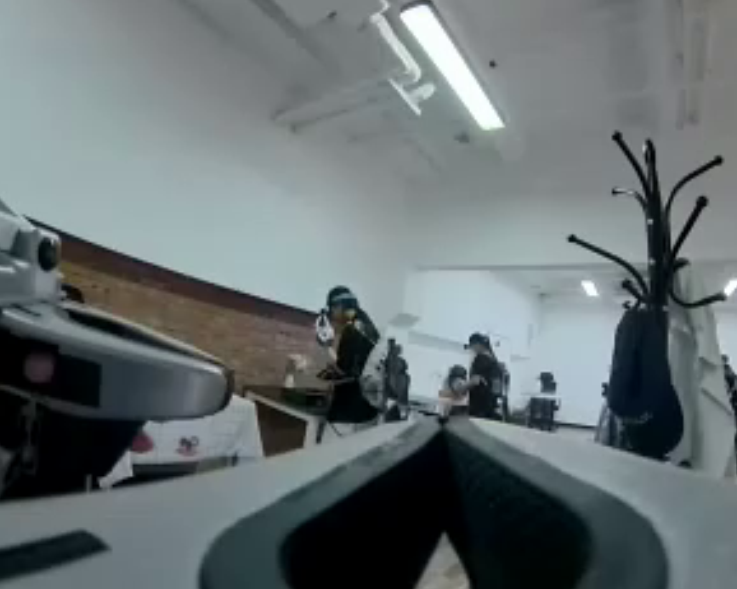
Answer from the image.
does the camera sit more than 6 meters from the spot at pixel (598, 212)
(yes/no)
no
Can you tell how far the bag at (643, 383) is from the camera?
approximately 0.6 meters
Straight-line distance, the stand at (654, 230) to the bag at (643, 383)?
approximately 0.3 meters
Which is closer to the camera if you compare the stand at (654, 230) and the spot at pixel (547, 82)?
the stand at (654, 230)
